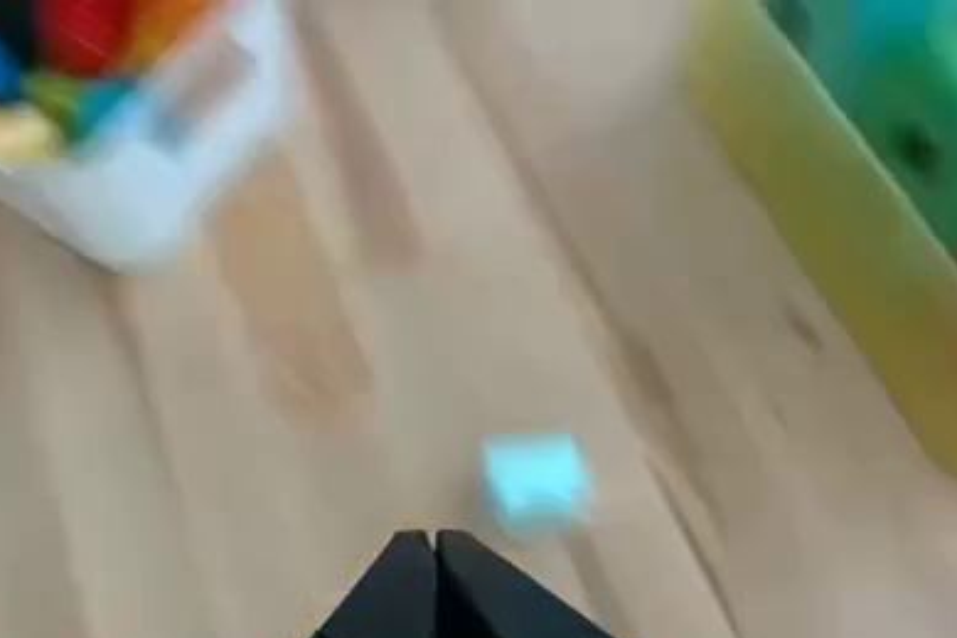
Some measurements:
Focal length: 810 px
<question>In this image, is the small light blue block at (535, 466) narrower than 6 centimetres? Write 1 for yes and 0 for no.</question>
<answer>1</answer>
